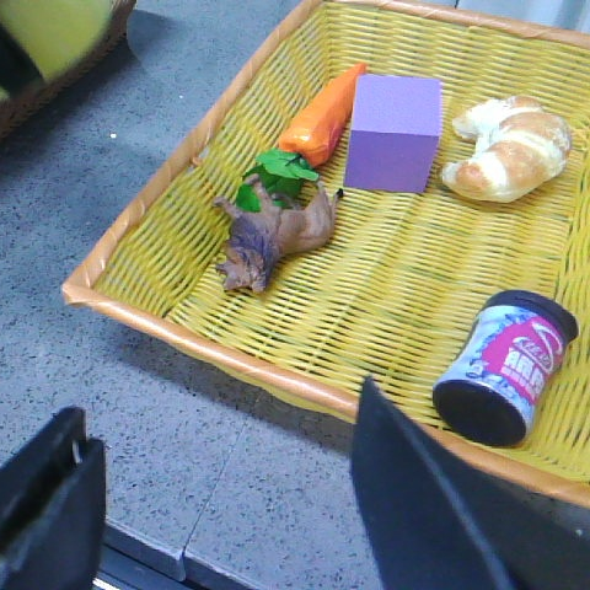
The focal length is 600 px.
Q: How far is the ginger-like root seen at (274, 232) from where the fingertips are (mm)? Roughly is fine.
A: roughly 286 millimetres
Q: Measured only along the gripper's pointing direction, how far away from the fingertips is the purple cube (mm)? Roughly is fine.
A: roughly 333 millimetres
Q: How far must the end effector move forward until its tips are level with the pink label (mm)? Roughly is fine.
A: roughly 184 millimetres
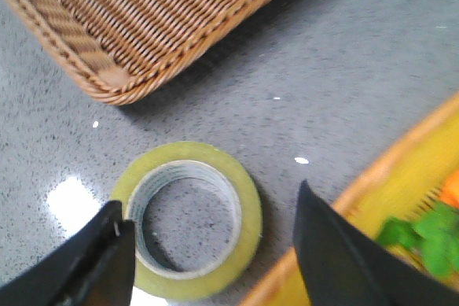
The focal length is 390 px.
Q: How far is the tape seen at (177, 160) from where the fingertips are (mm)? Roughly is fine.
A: roughly 171 millimetres
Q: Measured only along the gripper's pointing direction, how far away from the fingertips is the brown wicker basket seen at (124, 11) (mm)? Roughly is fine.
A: roughly 284 millimetres
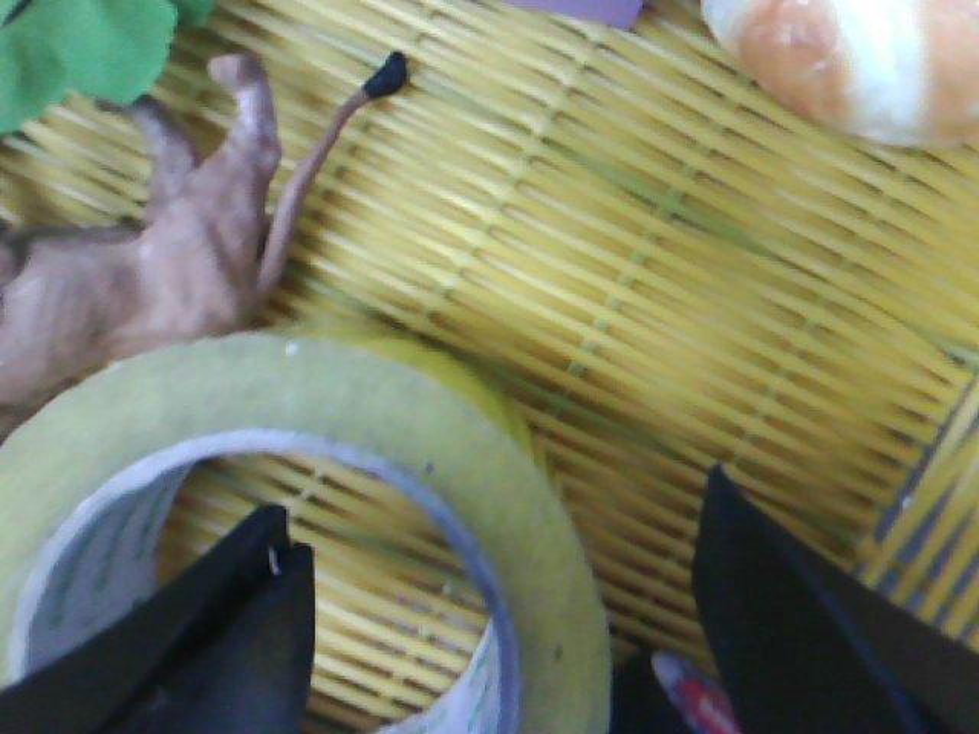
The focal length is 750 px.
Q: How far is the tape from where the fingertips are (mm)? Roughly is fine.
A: roughly 68 millimetres
